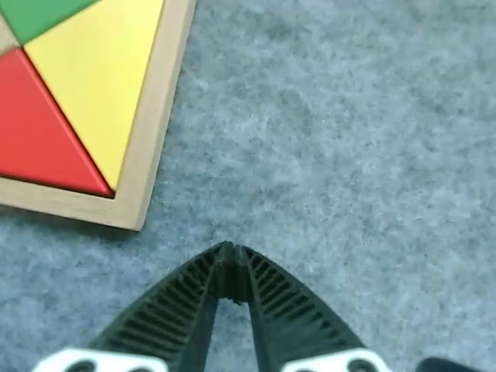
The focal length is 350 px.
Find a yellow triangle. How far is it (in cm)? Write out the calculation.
Location: (90, 60)
Opposite edges: (37, 69), (139, 95)
Apparent size = sqrt((139 - 37)^2 + (95 - 69)^2) = 105 px
Actual size: about 4.1 cm
Distance = focal length * actual size / apparent size = 350 * 4.1 / 105 = 13.7 cm
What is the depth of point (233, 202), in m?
0.14
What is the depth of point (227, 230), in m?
0.14
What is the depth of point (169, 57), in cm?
13.7
